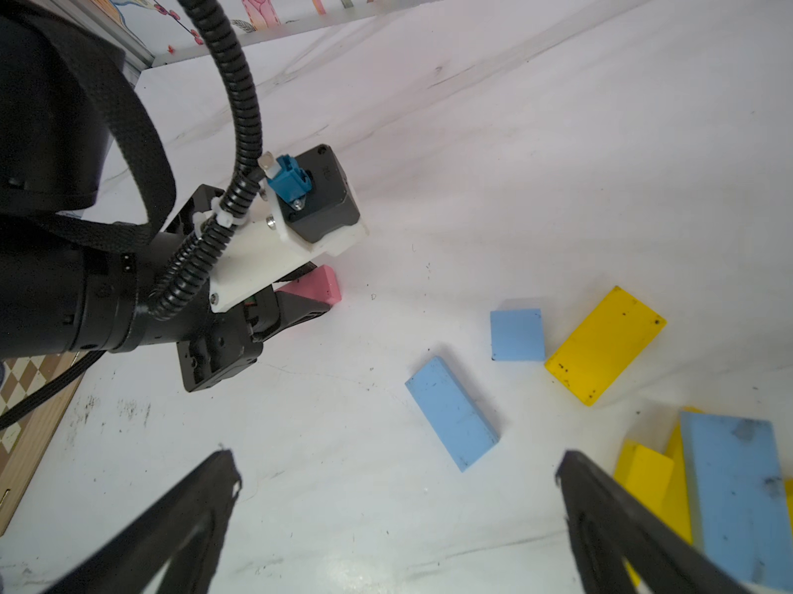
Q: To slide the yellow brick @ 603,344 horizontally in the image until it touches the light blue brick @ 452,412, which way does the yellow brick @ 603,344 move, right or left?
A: left
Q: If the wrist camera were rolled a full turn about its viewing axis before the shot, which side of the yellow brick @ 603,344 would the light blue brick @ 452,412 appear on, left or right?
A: left
